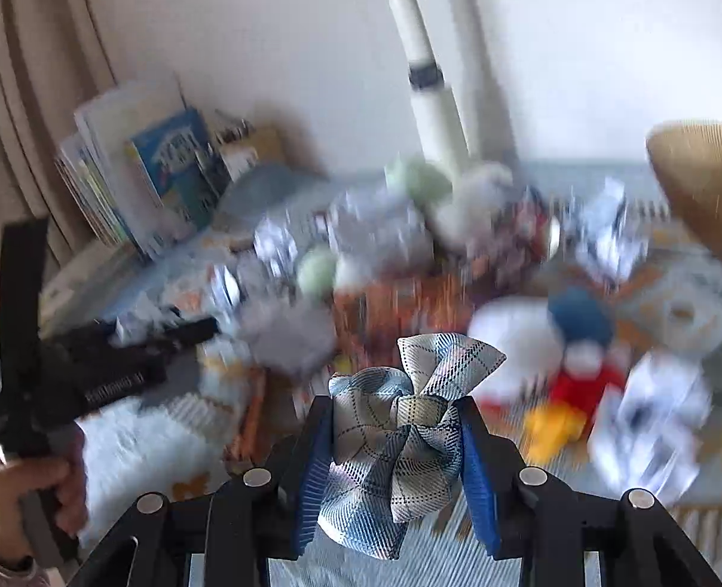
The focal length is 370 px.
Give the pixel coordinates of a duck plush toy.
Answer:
[576,360]

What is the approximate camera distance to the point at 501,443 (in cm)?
8.5

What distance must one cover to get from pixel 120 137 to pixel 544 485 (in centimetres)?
60.1

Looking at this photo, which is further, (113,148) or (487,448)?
(113,148)

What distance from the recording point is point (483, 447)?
0.084 meters

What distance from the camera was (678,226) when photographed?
23.9 cm

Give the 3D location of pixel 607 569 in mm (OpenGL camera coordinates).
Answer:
(48, -56, -45)

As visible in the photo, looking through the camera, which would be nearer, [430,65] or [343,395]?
[343,395]

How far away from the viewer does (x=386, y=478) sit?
9.5 cm

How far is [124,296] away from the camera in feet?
1.452

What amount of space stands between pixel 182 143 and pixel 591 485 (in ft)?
2.014

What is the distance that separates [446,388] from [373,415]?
2.4cm

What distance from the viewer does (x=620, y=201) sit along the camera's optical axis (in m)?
0.207

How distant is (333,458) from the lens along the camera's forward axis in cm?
10.1

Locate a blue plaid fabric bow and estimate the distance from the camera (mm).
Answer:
(397, 438), 101 mm

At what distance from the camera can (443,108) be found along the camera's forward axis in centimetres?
35.2

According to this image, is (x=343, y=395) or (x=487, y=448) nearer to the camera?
(x=487, y=448)

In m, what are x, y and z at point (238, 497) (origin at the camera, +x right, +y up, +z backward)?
(-0.027, -0.042, -0.066)

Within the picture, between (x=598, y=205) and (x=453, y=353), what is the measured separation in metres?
0.194
